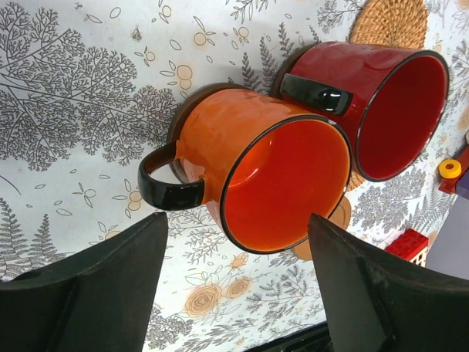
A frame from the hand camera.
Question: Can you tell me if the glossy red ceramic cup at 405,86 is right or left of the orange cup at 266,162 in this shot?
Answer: right

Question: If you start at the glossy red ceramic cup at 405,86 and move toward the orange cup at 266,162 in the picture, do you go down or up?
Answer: down

